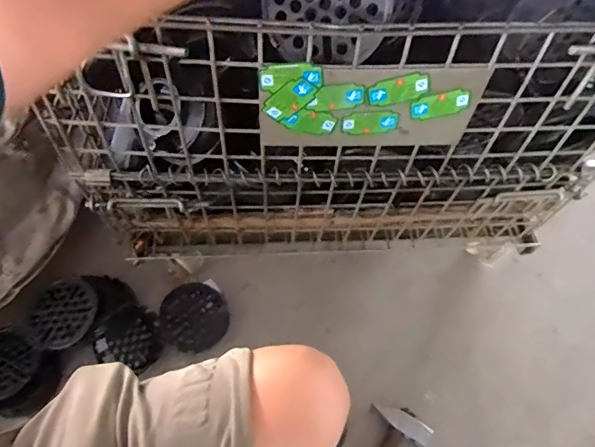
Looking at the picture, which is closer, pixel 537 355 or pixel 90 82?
pixel 90 82

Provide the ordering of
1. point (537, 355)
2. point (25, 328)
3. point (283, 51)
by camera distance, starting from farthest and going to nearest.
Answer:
1. point (537, 355)
2. point (25, 328)
3. point (283, 51)

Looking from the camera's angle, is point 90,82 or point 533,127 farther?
point 533,127

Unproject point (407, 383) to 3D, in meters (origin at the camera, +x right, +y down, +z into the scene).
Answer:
(0.211, 0.307, 0.903)

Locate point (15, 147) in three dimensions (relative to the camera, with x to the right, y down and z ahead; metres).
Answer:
(-0.478, -0.129, 0.796)

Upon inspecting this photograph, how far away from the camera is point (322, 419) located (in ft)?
1.39

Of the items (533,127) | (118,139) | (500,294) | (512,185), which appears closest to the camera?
(533,127)

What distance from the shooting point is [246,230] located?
820mm

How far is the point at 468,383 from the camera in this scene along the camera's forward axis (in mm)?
908

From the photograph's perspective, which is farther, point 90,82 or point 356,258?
point 356,258

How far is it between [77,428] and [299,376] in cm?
21.3

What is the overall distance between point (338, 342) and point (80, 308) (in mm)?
493

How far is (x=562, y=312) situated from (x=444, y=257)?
0.904ft

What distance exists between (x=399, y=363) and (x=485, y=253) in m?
0.30

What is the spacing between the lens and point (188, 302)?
0.91 meters

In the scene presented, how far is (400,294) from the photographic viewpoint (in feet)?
3.28

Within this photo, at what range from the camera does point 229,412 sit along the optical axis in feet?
1.33

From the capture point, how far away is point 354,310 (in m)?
0.98

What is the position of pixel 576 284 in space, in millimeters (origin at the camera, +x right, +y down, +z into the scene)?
(611, 132, 1027)

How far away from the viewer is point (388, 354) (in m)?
0.94

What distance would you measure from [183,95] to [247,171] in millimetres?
162

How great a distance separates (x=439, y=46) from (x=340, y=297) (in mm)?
604

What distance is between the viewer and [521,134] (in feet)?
2.03
